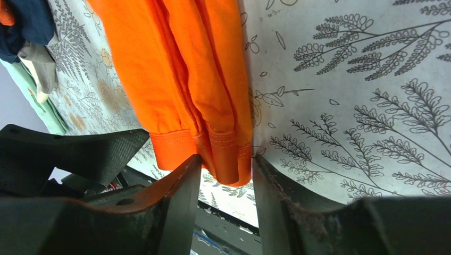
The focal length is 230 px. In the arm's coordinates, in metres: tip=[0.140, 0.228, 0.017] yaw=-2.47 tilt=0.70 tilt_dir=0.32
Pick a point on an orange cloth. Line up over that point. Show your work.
Orange cloth: at (176, 39)
Spot straight below the gripper: (226, 158)
Error right in the picture ≈ -0.025 m
Error up in the picture ≈ 0.073 m
Picture right, in the arm's axes = (cos(yaw), sin(yaw)) = (cos(-2.47), sin(-2.47)) = (-0.783, -0.622)
Picture up, in the arm's axes = (-sin(yaw), cos(yaw)) = (0.622, -0.783)
Move = error right × picture right + error up × picture up = -0.025 × (-0.783, -0.622) + 0.073 × (0.622, -0.783) = (0.065, -0.042) m
New position = tip + move = (0.140, 0.228) + (0.065, -0.042) = (0.205, 0.186) m
Length of the move = √(0.065² + (-0.042)²) = 0.077 m
Already lined up (within 0.02 m)? 0.077 ≥ 0.02, so no
